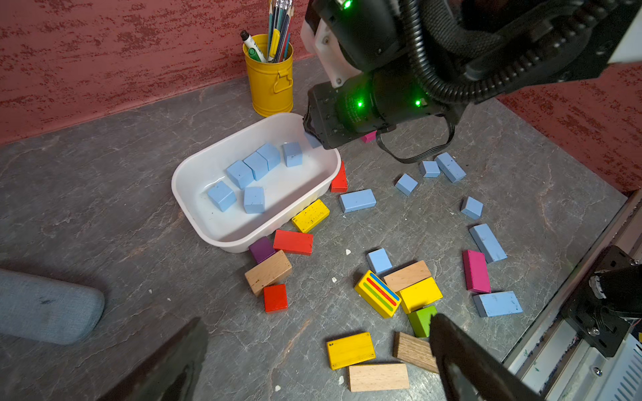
(1) Tell me the distance from the camera to pixel 560,291.
[A] 61.2 centimetres
[B] 37.2 centimetres
Solution: [B]
(2) depth check: pixel 518,379 beyond pixel 552,171?
[A] No
[B] Yes
Solution: [A]
(3) Tell me how far it is between pixel 213,55 and pixel 420,59.
[A] 51.8 centimetres
[B] 99.8 centimetres
Solution: [A]
(4) Is distance camera to pixel 420,59 smaller than 8 centimetres?
[A] Yes
[B] No
Solution: [B]
(5) I want the one farther from the camera, pixel 569,369 or pixel 213,55.
[A] pixel 213,55
[B] pixel 569,369
Solution: [A]
(6) how far apart pixel 552,171 and pixel 518,379
[A] 64.9 centimetres
[B] 35.1 centimetres
Solution: [A]
(7) Work out how far pixel 569,369 is from pixel 560,291.
[A] 16.7 centimetres
[B] 10.9 centimetres
[C] 25.7 centimetres
[D] 39.6 centimetres
Solution: [B]
